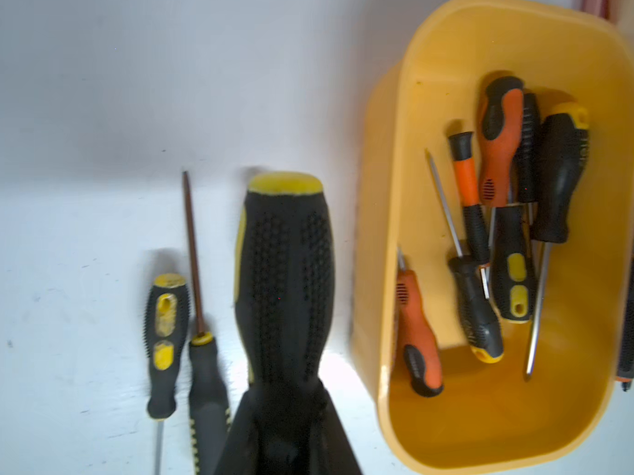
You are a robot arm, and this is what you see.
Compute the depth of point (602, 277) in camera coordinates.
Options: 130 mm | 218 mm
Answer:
218 mm
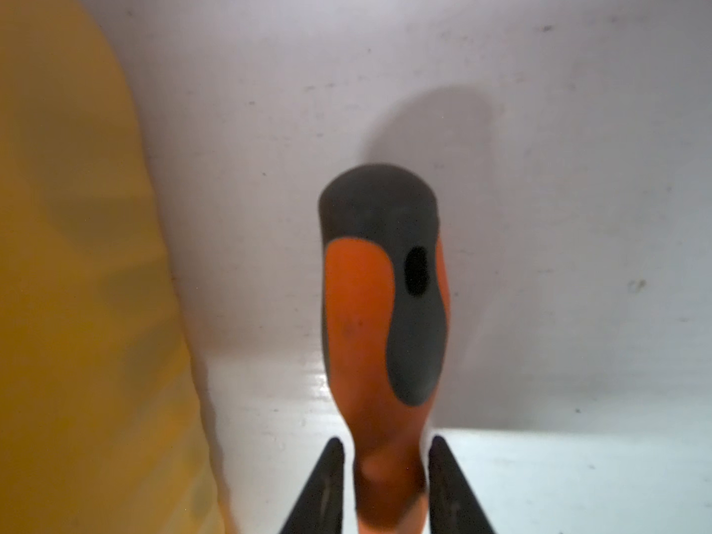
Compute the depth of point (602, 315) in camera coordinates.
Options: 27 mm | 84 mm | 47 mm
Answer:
84 mm
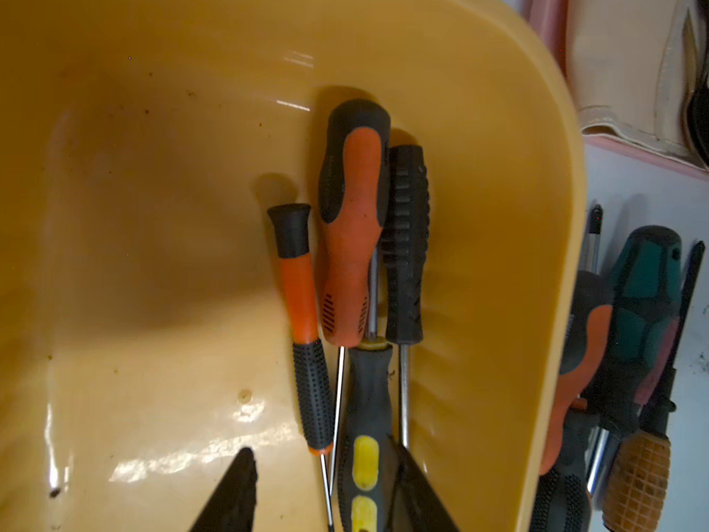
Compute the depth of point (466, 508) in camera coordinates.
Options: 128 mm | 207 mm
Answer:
128 mm
